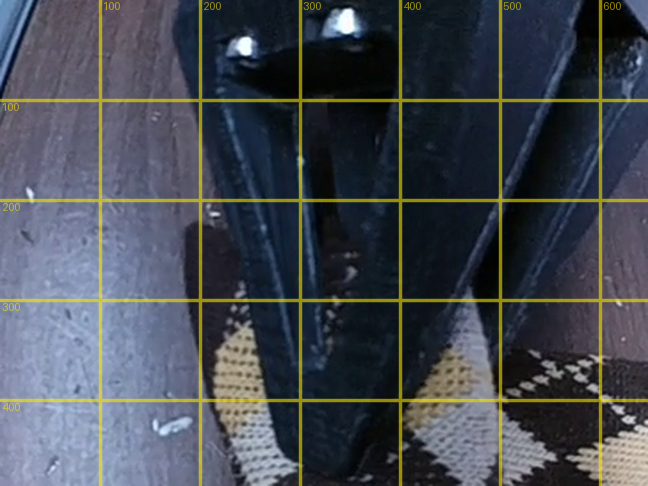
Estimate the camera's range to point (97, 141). 142 mm
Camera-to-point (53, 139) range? 141 mm
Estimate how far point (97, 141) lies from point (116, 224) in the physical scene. 25 mm
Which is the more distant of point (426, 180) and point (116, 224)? point (116, 224)
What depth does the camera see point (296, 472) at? 82 mm
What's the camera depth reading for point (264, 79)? 86 mm
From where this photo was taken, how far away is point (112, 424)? 112 mm
